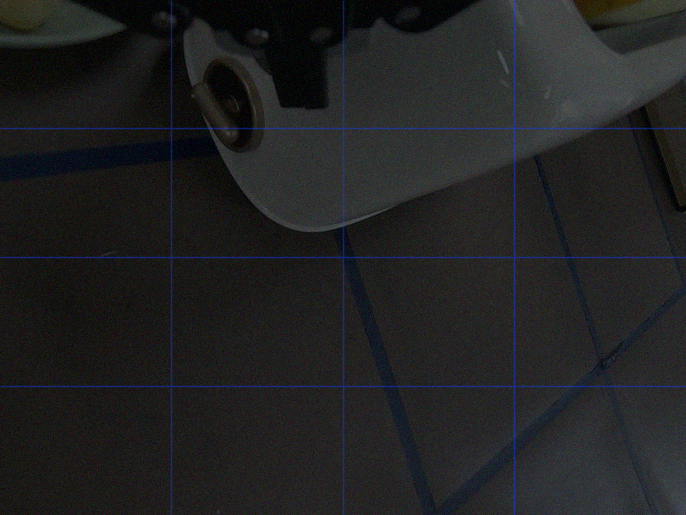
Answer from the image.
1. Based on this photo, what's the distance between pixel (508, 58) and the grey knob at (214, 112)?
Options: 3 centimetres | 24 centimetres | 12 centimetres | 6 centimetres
12 centimetres
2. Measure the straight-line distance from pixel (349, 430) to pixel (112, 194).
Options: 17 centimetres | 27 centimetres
17 centimetres
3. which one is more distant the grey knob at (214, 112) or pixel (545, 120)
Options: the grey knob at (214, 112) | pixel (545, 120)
the grey knob at (214, 112)
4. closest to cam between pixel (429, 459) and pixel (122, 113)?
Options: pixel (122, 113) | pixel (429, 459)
pixel (122, 113)
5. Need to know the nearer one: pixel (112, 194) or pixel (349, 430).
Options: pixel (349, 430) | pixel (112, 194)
pixel (112, 194)
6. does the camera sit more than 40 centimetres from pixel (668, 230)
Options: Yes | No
Yes
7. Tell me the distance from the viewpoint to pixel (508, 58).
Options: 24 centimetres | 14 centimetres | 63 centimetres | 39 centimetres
14 centimetres
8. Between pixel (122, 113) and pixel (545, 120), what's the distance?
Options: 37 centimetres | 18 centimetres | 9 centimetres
18 centimetres
